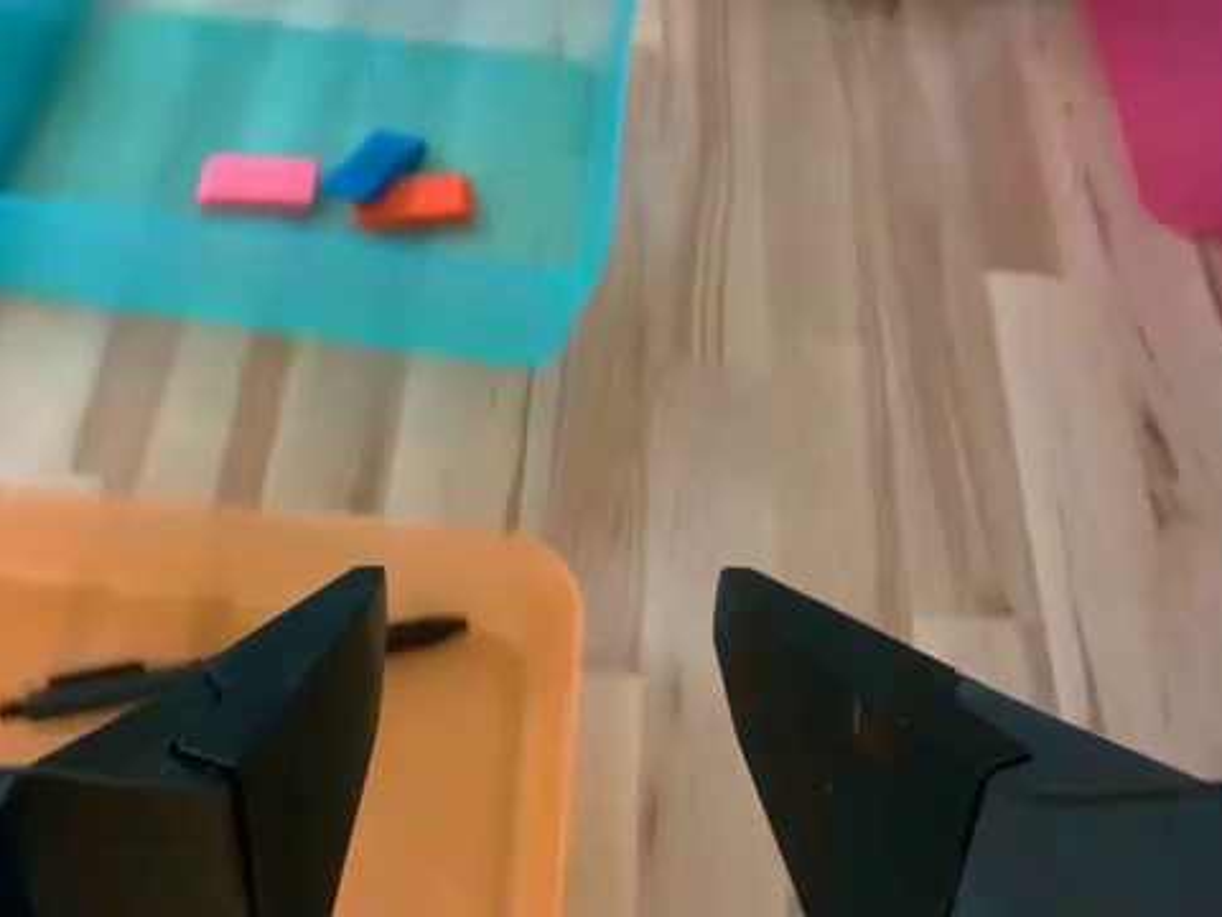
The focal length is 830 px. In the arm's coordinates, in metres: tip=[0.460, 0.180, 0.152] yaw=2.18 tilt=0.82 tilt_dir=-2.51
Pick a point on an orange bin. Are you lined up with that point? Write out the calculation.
Orange bin: pixel (512, 739)
Where the gripper would land if lowered vertically: (542, 766)
Error right in the image ≈ -0.008 m
Error up in the image ≈ 0.008 m
Image right, in the arm's axes = (cos(yaw), sin(yaw)) = (cos(2.18), sin(2.18)) = (-0.572, 0.820)
Image up, in the arm's axes = (-sin(yaw), cos(yaw)) = (-0.820, -0.572)
Move = error right × image right + error up × image up = -0.008 × (-0.572, 0.820) + 0.008 × (-0.820, -0.572) = (-0.002, -0.011) m
New position = tip + move = (0.460, 0.180) + (-0.002, -0.011) = (0.458, 0.169) m
Length of the move = √((-0.002)² + (-0.011)²) = 0.011 m
Lined up (within 0.02 m)? 0.011 < 0.02, so yes
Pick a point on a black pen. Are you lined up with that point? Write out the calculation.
Black pen: pixel (115, 689)
Where the gripper would land if lowered vertically: (542, 766)
Error right in the image ≈ -0.133 m
Error up in the image ≈ 0.022 m
Image right, in the arm's axes = (cos(yaw), sin(yaw)) = (cos(2.18), sin(2.18)) = (-0.572, 0.820)
Image up, in the arm's axes = (-sin(yaw), cos(yaw)) = (-0.820, -0.572)
Move = error right × image right + error up × image up = -0.133 × (-0.572, 0.820) + 0.022 × (-0.820, -0.572) = (0.058, -0.122) m
New position = tip + move = (0.460, 0.180) + (0.058, -0.122) = (0.518, 0.058) m
Length of the move = √(0.058² + (-0.122)²) = 0.135 m
Lined up (within 0.02 m)? 0.135 ≥ 0.02, so no
